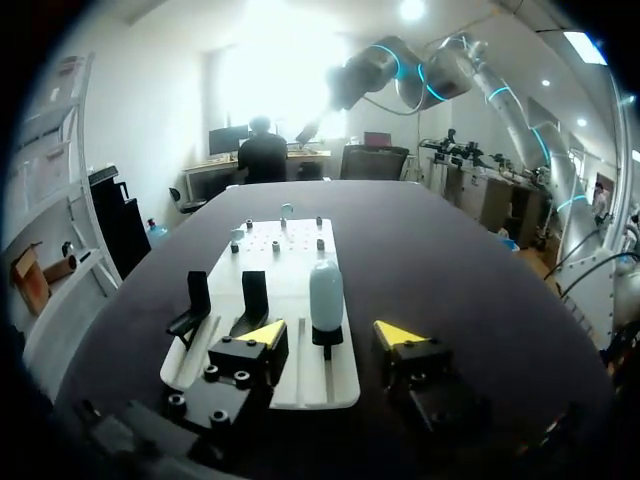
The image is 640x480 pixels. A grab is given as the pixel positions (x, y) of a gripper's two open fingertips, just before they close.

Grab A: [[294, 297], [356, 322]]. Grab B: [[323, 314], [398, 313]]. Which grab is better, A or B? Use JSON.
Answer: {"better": "A", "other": "finger_hits_object"}

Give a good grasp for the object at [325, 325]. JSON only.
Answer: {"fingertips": [[295, 307], [357, 308]]}

